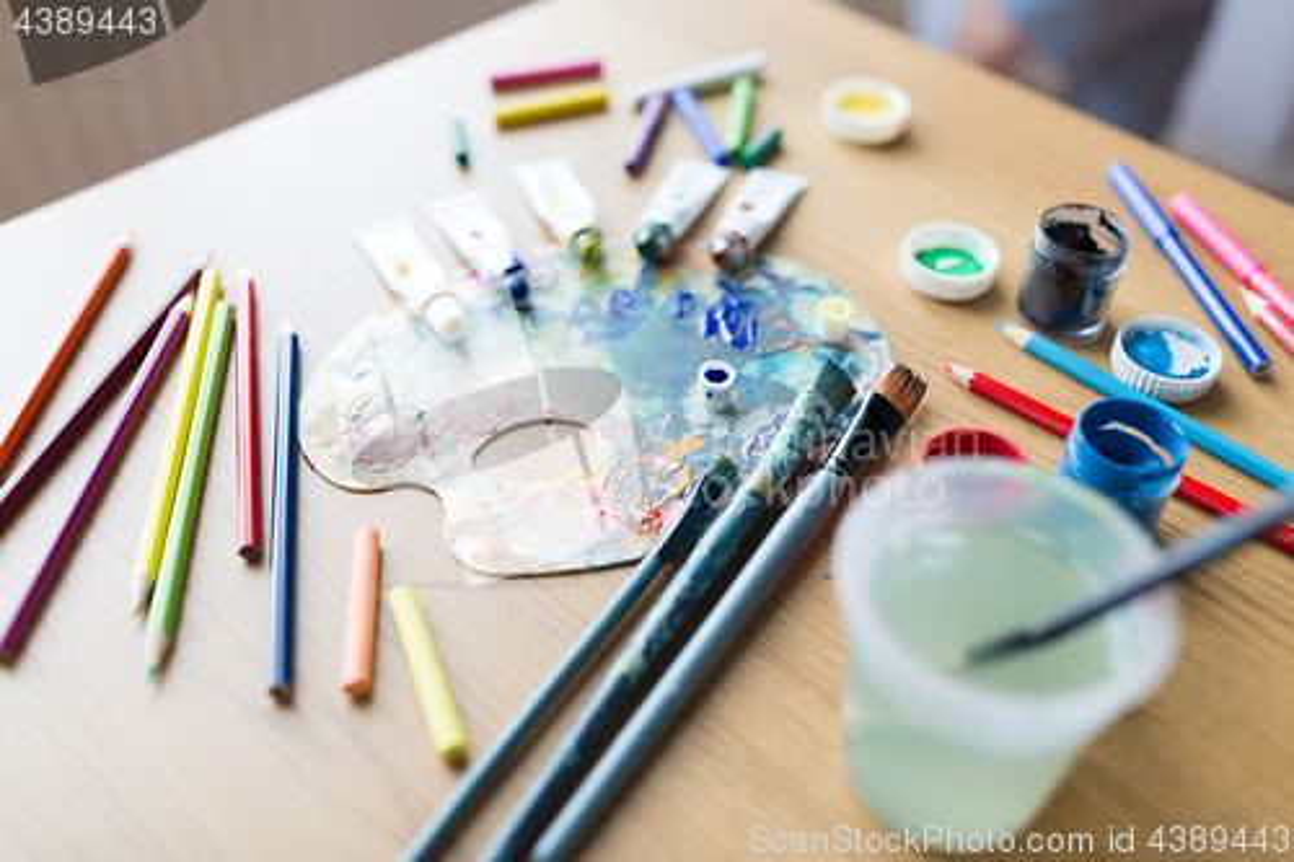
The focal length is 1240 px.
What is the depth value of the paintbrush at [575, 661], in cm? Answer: around 41 centimeters
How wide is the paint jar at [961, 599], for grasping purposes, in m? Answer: around 0.11 meters
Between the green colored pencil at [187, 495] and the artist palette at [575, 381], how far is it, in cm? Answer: around 16 centimeters
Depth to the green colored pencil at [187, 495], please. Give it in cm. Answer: around 46 centimeters
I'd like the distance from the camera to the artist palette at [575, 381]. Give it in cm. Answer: around 51 centimeters
